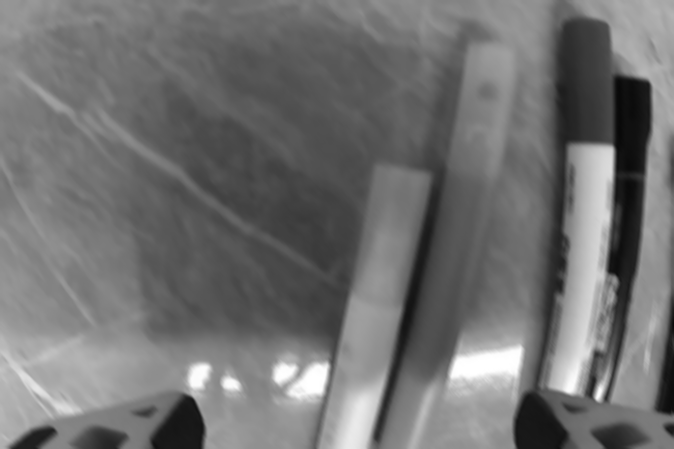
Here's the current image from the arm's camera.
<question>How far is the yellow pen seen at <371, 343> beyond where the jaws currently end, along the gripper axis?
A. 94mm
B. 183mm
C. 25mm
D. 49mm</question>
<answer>C.</answer>
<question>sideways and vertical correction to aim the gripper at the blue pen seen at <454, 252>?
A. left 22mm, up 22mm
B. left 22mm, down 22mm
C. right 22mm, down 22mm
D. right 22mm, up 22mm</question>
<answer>D.</answer>
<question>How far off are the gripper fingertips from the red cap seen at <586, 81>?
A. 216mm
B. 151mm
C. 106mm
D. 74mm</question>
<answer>C.</answer>
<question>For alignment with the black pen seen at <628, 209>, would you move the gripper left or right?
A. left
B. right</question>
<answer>B.</answer>
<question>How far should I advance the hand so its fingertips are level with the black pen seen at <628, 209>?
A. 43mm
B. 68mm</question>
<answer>A.</answer>
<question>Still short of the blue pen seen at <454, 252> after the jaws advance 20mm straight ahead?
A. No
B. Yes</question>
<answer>B.</answer>
